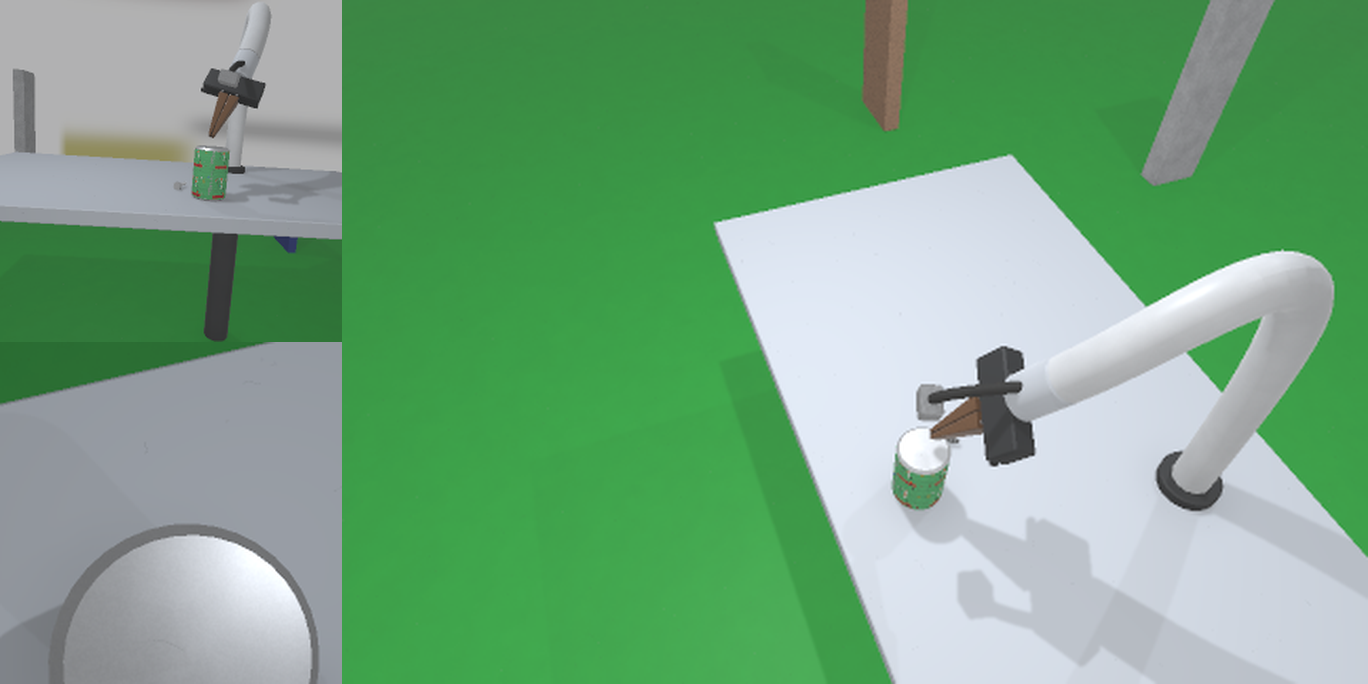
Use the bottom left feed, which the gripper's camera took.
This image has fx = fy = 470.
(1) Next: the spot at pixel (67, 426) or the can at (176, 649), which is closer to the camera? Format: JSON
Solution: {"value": "can at (176, 649)"}
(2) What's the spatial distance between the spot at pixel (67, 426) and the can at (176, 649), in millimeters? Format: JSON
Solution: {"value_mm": 157}
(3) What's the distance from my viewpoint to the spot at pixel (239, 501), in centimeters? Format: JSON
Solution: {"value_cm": 24.9}
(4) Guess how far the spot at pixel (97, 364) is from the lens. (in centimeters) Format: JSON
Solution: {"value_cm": 93.9}
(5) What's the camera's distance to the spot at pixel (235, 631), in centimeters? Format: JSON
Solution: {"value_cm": 12.5}
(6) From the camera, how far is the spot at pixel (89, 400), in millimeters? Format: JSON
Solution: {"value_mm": 253}
